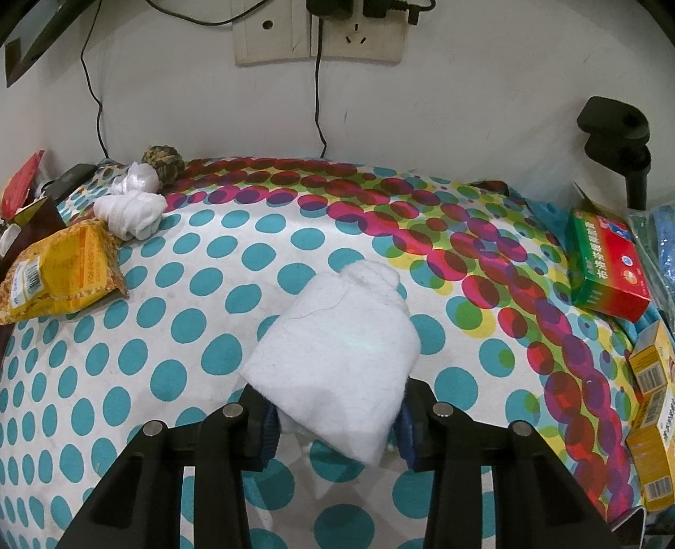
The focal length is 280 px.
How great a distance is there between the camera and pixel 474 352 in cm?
13.5

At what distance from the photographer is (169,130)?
289mm

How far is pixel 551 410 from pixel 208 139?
16.59 inches

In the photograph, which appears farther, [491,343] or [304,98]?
[304,98]

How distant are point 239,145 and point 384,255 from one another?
0.24 meters

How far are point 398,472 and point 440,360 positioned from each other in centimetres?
6.2

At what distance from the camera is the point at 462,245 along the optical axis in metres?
0.20

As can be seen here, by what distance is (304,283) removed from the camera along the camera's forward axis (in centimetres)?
16.8

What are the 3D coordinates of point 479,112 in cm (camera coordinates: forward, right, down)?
(21.0, 13.9, -16.1)

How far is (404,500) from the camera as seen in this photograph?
85mm

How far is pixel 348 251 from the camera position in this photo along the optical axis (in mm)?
187

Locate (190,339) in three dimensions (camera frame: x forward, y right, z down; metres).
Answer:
(0.139, -0.084, 0.036)

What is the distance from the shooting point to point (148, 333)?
5.48 inches

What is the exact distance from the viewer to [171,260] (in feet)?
0.60

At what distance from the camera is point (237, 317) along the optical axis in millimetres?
150

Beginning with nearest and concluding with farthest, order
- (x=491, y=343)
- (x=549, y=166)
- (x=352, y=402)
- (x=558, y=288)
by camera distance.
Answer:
1. (x=352, y=402)
2. (x=491, y=343)
3. (x=558, y=288)
4. (x=549, y=166)

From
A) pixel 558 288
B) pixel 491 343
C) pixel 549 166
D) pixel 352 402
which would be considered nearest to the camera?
pixel 352 402

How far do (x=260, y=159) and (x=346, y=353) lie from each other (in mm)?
277

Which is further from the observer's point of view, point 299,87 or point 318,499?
point 299,87

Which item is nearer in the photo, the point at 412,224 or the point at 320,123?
the point at 412,224

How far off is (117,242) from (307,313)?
219 mm

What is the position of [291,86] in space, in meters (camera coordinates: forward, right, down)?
(0.234, -0.047, -0.195)

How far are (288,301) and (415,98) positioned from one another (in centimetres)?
22.2
